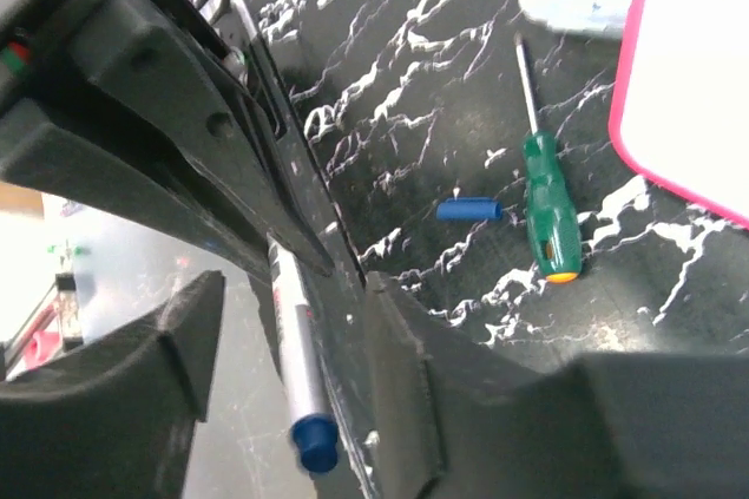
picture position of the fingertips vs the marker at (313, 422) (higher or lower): higher
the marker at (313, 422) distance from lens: 10.4 centimetres
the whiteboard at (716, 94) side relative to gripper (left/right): right
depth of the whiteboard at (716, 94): 20.0 centimetres
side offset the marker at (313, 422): 0.6 centimetres to the right
